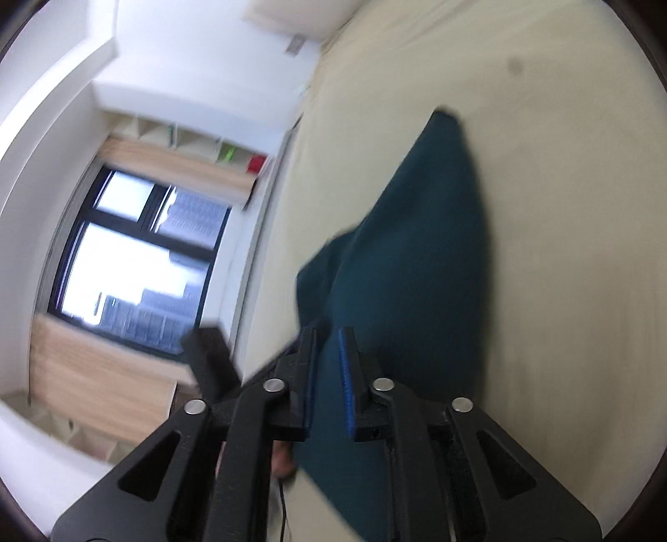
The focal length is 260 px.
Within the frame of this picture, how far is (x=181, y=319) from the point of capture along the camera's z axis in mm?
2473

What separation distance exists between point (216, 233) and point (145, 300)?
1.110 m

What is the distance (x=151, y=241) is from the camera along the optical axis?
2.344 meters

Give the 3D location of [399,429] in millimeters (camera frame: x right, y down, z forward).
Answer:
(19, 44, 66)

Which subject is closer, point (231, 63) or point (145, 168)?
point (231, 63)

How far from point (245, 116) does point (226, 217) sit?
1.293 metres

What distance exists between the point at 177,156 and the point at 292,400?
9.900ft

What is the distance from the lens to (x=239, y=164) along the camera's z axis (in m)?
2.532

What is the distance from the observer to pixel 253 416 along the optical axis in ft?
0.212

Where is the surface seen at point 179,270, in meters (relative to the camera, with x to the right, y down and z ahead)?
(-1.687, -0.099, 2.506)

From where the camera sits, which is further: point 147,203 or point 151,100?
point 147,203

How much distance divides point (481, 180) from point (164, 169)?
298.0cm

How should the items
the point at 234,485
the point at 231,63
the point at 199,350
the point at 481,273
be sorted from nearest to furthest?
1. the point at 234,485
2. the point at 481,273
3. the point at 199,350
4. the point at 231,63

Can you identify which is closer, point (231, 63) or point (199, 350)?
point (199, 350)

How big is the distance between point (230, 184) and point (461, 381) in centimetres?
286.2

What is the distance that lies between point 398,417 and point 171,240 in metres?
3.036

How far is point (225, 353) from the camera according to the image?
0.880ft

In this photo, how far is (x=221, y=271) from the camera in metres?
2.587

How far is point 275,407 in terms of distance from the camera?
0.251ft

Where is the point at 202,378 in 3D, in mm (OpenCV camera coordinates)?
(-141, 106, 241)

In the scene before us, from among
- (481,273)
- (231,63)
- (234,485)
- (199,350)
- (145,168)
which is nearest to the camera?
(234,485)

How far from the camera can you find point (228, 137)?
1.942m

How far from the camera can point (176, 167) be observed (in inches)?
87.95
